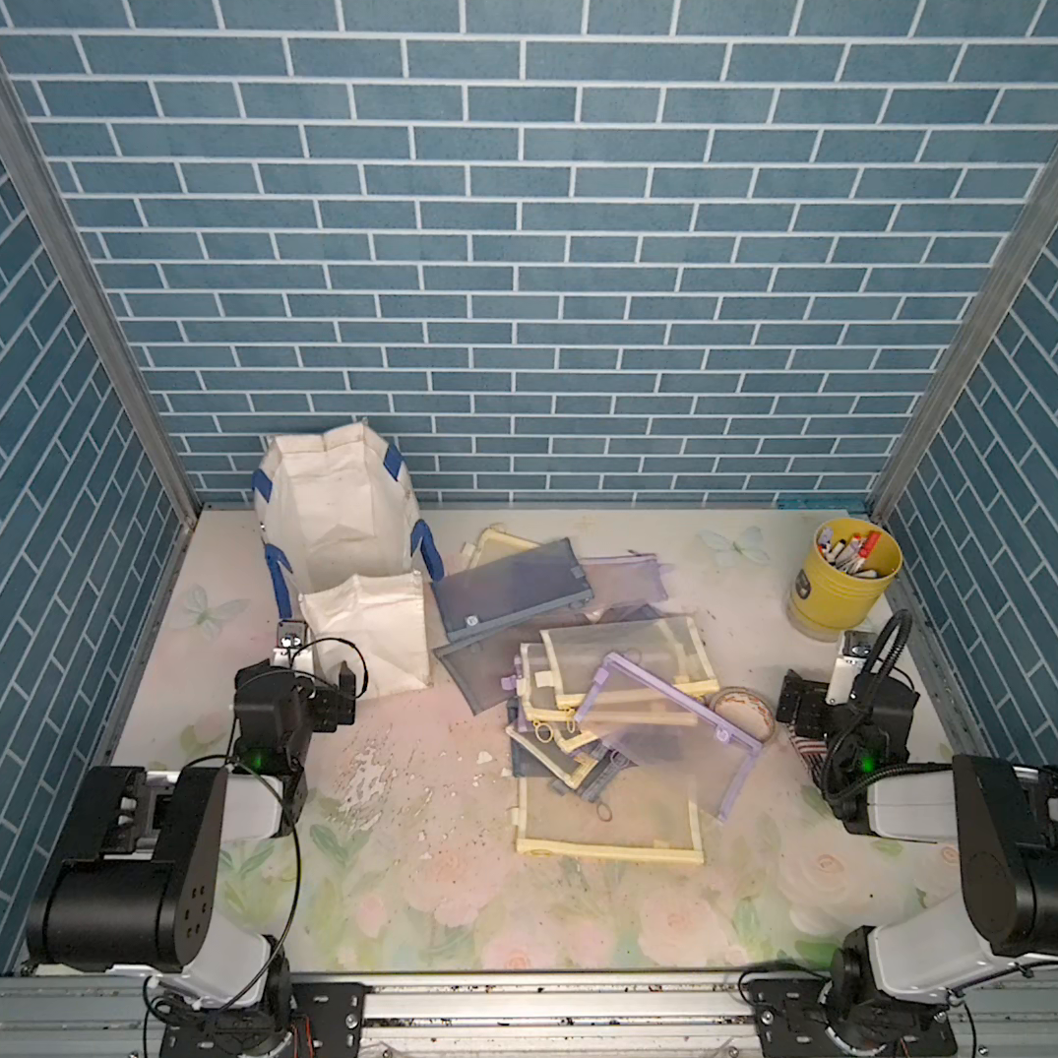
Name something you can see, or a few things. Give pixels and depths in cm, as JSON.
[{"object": "pale purple mesh pouch back", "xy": [640, 576], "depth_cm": 112.6}, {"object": "aluminium front rail", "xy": [703, 1026], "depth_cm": 76.5}]
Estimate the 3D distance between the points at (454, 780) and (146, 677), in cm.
46.6
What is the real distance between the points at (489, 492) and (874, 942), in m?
0.846
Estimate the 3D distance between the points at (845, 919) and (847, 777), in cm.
20.8
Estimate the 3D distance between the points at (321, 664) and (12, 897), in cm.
42.7
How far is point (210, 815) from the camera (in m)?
0.493
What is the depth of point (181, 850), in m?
0.468
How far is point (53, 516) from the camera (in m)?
0.893
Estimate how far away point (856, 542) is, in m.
1.023
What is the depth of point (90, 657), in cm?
98.8
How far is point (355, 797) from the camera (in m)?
0.910
